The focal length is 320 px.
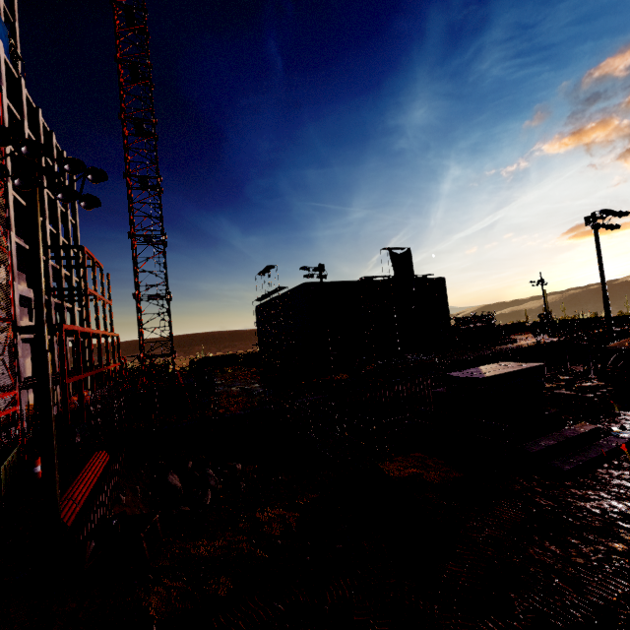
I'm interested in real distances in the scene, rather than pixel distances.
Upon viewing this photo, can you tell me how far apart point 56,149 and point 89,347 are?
28122 millimetres

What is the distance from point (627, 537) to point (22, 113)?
154 feet

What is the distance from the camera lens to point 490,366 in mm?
14750

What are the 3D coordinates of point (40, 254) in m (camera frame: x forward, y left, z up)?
(8.98, 7.82, 1.73)

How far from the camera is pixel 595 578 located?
641 cm

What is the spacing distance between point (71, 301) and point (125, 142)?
2034 centimetres

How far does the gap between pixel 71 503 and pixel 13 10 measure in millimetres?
60478

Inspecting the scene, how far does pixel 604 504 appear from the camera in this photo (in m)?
8.64

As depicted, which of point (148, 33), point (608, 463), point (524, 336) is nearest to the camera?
point (608, 463)

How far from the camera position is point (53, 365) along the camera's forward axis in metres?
31.5

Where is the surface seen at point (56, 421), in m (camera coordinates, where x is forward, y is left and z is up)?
(27.38, 22.46, -9.28)

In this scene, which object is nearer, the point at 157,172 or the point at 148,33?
the point at 157,172

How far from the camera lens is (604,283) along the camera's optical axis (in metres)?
20.7

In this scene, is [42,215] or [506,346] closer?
[42,215]

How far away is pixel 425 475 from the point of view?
1119 centimetres

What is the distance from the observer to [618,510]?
8344 millimetres

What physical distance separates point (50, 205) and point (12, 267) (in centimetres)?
1738

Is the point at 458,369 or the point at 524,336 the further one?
the point at 524,336

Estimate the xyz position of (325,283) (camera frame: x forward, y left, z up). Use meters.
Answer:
(41.28, -1.35, 4.06)

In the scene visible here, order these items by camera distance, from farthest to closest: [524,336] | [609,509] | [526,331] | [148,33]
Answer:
1. [526,331]
2. [524,336]
3. [148,33]
4. [609,509]

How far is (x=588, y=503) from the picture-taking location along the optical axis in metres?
8.76

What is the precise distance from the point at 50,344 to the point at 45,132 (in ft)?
81.8

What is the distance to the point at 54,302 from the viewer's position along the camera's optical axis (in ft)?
113
